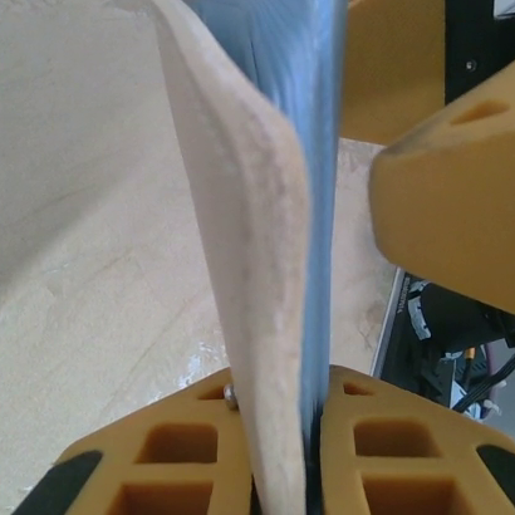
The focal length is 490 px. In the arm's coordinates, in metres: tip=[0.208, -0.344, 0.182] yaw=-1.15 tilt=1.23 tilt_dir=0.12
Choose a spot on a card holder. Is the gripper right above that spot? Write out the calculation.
Card holder: at (248, 226)
Where the gripper would land: (21, 491)
Error right in the picture: about -0.036 m, ignoring height (the point only appears right of the landing spot because of the viewpoint)
Error up in the picture: about 0.001 m
Picture right, in the arm's axes = (cos(yaw), sin(yaw)) = (cos(-1.15), sin(-1.15)) = (0.408, -0.913)
Picture up, in the arm's axes = (-sin(yaw), cos(yaw)) = (0.913, 0.408)
Move = error right * picture right + error up * picture up = -0.036 * (0.408, -0.913) + 0.001 * (0.913, 0.408) = (-0.014, 0.033) m
Goal = tip + move = (0.208, -0.344) + (-0.014, 0.033) = (0.194, -0.311) m
Distance to move = sqrt((-0.014)^2 + 0.033^2) = 0.036 m
Lined up (within 0.02 m)? 0.036 >= 0.02, so no
